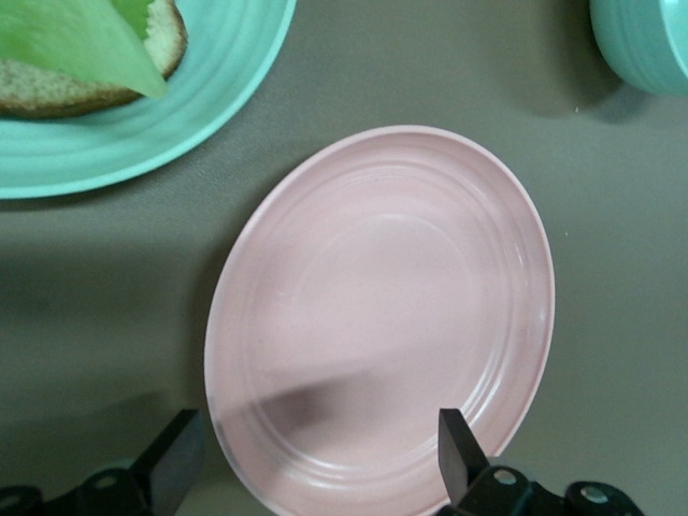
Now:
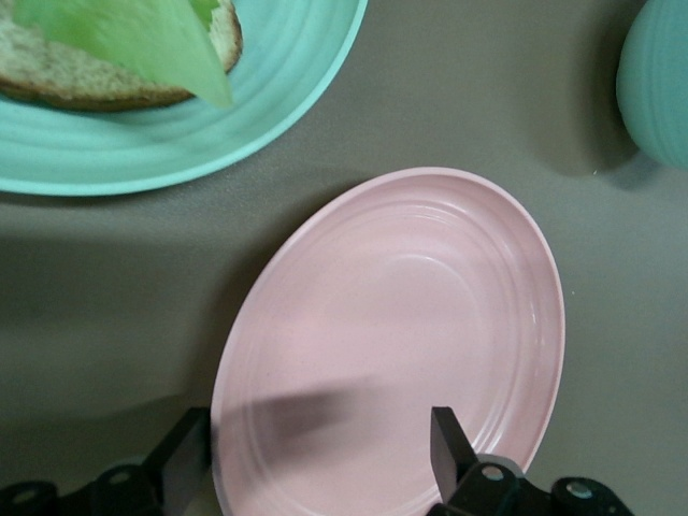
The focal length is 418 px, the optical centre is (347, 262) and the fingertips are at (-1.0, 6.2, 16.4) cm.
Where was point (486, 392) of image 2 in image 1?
[482, 346]
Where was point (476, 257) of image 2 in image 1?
[456, 210]
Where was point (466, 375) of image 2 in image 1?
[459, 332]
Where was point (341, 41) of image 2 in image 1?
[281, 16]
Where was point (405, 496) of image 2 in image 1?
[410, 441]
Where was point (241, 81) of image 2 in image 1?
[194, 68]
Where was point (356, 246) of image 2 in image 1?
[330, 213]
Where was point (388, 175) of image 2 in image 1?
[348, 140]
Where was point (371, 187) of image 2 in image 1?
[331, 153]
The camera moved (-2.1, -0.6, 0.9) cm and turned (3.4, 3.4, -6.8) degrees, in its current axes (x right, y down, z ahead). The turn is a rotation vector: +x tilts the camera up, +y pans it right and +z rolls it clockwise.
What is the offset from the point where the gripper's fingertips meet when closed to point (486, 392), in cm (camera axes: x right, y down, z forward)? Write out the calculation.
In image 1: (482, 346)
Lens distortion: small
Without the rotation = (482, 346) rotated by (-3.4, -3.4, 6.8) degrees = (445, 384)
Shift in x = 445 - 486 = -41 px
Pixels from centre = 445 - 347 = 98 px
Depth = (focal length * move right - pixels from centre * move ahead) / shift = (418 * (-2.1) - 98 * 0.9) / (-41) = (-877.8 - 88.2) / (-41) = -966 / (-41) = 23.6 cm
Right of the camera = (x - centre x) * depth / focal length = (486 - 347) * 23.6 / 418 = 7.8 cm
Down from the camera = (y - centre y) * depth / focal length = (392 - 262) * 23.6 / 418 = 7.3 cm
Offset = (right, down, depth) - fingertips = (7.8, 7.3, 23.6) - (-1.0, 6.2, 16.4) = (8.8, 1.1, 7.2) cm
If I closed now, would that point be between the fingertips? no
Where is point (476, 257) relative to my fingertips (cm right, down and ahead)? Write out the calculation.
In image 1: (456, 210)
Lens distortion: small
Without the rotation = (456, 210) rotated by (-3.4, -3.4, 6.8) degrees = (433, 247)
Shift in x = 433 - 476 = -43 px
Pixels from centre = 433 - 347 = 86 px
Depth = (focal length * move right - pixels from centre * move ahead) / shift = (418 * (-2.1) - 86 * 0.9) / (-43) = (-877.8 - 77.4) / (-43) = -955.2 / (-43) = 22.2 cm
Right of the camera = (x - centre x) * depth / focal length = (476 - 347) * 22.2 / 418 = 6.9 cm
Down from the camera = (y - centre y) * depth / focal length = (257 - 262) * 22.2 / 418 = -0.3 cm
Offset = (right, down, depth) - fingertips = (6.9, -0.3, 22.2) - (-1.0, 6.2, 16.4) = (7.9, -6.5, 5.8) cm
If I closed now, would that point be between the fingertips? no
